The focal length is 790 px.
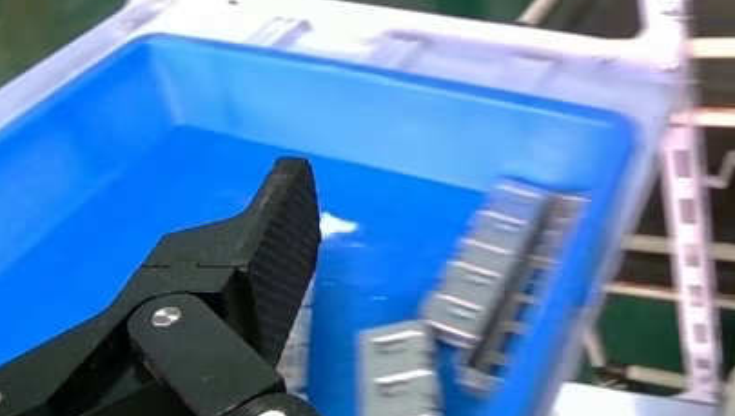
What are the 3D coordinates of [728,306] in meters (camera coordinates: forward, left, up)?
(1.266, -0.609, -0.169)

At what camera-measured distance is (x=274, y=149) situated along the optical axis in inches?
22.31

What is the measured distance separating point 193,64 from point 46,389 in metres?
0.485

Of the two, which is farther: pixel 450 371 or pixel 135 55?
pixel 135 55

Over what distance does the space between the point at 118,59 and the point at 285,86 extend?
0.380 feet

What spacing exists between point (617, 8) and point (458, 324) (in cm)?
101.7

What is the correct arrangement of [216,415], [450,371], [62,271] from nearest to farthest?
[216,415] < [450,371] < [62,271]

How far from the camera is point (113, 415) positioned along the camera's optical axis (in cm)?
10.9

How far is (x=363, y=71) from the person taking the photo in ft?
1.640

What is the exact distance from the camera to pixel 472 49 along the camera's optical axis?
0.627 metres

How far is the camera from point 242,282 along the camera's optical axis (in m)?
0.126

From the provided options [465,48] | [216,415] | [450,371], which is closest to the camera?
[216,415]

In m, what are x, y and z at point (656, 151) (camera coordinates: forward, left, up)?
(0.450, -0.172, 0.033)

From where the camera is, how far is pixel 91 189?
56.1cm

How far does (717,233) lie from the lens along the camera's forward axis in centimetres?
130.9

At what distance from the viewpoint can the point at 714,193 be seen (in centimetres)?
137.5

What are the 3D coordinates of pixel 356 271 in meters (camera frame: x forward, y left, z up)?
(0.463, 0.004, -0.035)

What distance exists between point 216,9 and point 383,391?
0.482 metres

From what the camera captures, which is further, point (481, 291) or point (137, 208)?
point (137, 208)

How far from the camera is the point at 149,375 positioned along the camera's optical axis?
0.112m

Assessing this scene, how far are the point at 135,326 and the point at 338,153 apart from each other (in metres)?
0.433

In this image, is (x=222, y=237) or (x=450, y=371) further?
(x=450, y=371)

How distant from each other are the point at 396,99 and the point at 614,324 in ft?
3.868
